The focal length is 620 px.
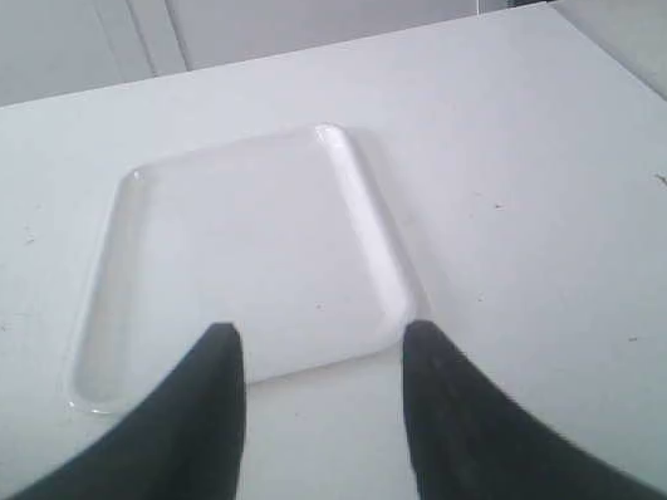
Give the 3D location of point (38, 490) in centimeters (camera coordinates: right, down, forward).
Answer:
(-3.3, 2.6, 7.0)

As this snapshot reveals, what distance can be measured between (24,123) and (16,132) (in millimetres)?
20

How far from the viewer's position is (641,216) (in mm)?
385

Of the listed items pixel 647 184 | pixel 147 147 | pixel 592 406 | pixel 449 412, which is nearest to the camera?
pixel 449 412

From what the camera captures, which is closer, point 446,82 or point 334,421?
point 334,421

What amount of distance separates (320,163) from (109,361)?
22.4 centimetres

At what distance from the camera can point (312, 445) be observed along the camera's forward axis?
0.965 feet

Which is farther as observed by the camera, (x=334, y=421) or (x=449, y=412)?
(x=334, y=421)

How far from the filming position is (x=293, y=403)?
1.030ft

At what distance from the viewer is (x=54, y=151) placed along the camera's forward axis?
591 millimetres

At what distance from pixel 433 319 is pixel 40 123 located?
1.675 feet

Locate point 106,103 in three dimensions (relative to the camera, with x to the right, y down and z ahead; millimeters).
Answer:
(-250, -161, 668)

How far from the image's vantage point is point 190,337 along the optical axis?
36.1 centimetres

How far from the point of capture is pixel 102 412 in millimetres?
325

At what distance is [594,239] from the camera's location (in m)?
0.375

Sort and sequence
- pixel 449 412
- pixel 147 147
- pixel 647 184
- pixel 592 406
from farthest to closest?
pixel 147 147
pixel 647 184
pixel 592 406
pixel 449 412

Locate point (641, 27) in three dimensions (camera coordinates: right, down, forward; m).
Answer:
(0.299, -0.218, 0.606)

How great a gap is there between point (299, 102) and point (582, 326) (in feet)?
1.183

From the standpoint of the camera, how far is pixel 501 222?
40.1 cm

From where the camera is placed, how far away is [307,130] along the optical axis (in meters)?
0.533

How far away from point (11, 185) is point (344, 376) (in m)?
0.389

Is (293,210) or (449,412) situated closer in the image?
(449,412)

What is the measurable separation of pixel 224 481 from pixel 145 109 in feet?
1.948
